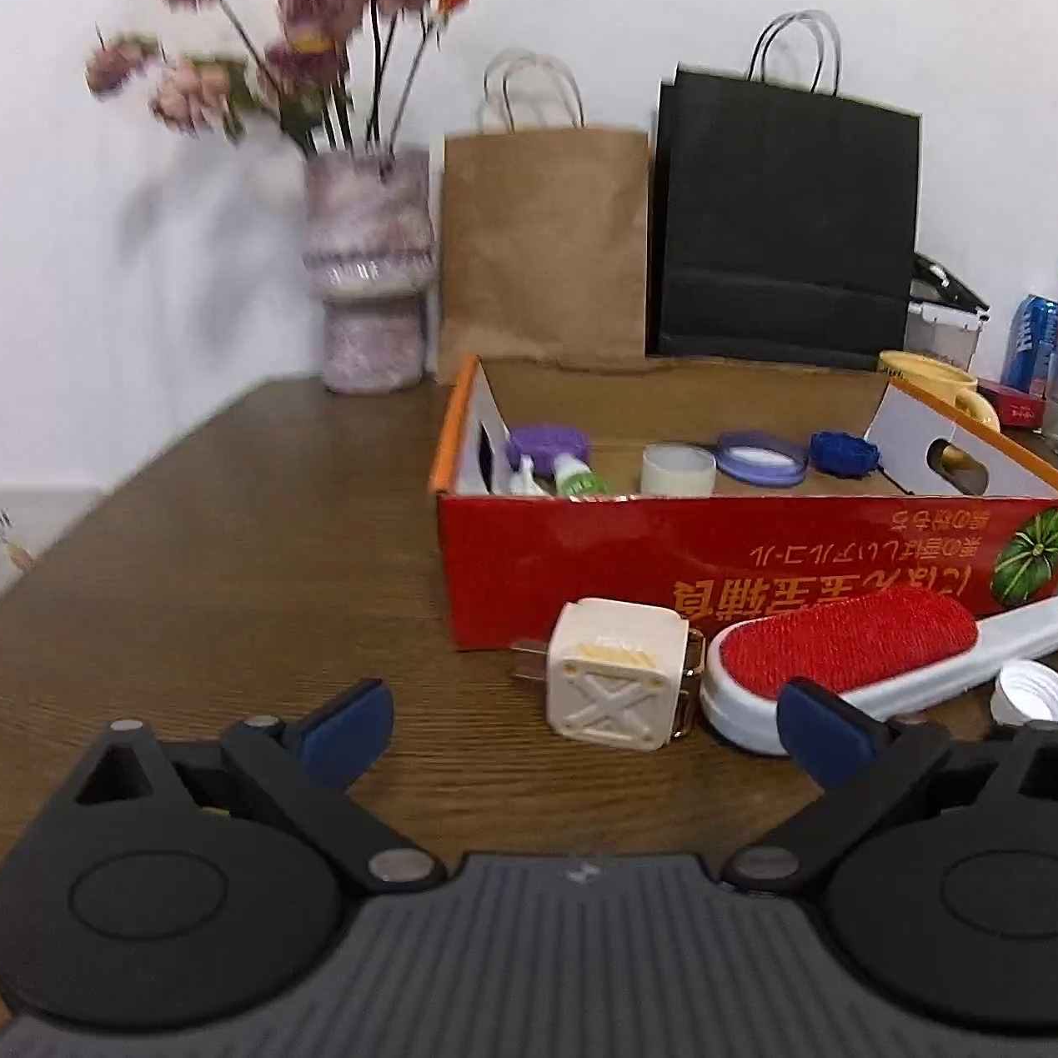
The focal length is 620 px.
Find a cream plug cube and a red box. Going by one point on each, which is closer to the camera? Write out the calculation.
Cream plug cube: pixel (614, 657), depth: about 18.8 cm
Red box: pixel (883, 529), depth: about 23.5 cm
Comparison: 18.8 < 23.5
Answer: cream plug cube
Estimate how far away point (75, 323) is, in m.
0.599
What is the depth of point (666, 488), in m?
0.357
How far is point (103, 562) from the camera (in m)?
0.280
